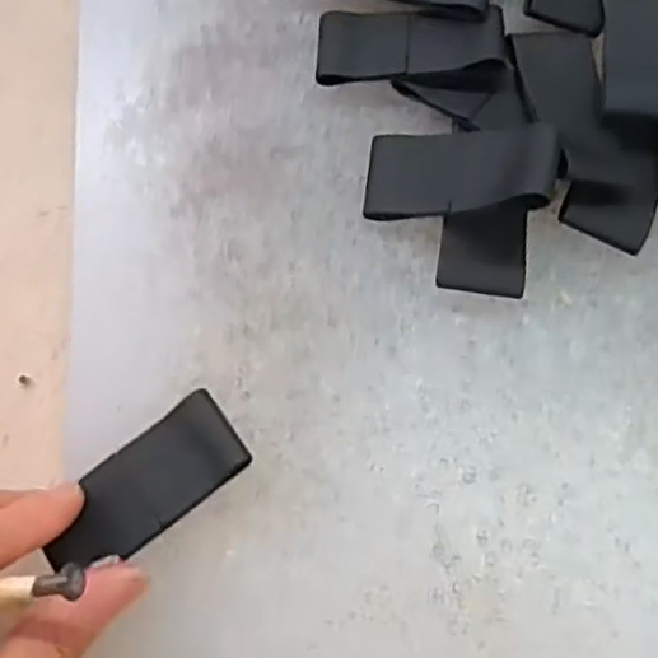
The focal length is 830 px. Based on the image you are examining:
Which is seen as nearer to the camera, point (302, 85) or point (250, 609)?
point (250, 609)

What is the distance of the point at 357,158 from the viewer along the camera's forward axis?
267mm

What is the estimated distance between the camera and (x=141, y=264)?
25.9 cm

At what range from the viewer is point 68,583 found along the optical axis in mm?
193

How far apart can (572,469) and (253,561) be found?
0.315ft

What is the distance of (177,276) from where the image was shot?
258 millimetres

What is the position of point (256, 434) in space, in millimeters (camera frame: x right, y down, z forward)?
(-21, 31, 245)

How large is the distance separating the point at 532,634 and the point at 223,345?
0.12 meters

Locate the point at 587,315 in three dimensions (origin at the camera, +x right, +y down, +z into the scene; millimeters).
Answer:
(80, -4, 253)

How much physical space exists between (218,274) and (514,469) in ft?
0.35

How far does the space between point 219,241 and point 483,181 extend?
0.08 metres

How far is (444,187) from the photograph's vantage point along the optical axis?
0.25 m

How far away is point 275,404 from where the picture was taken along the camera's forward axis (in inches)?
9.78

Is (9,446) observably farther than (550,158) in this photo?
Yes

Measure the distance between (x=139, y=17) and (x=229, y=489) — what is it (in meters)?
0.16

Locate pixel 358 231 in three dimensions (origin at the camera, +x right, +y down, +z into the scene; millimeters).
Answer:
(9, -31, 261)

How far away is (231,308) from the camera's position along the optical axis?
0.839 ft

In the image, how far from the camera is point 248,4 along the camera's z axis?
0.28 m

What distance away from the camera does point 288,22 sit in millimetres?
279

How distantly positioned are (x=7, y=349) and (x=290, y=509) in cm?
11.0

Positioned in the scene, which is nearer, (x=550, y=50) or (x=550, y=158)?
(x=550, y=158)
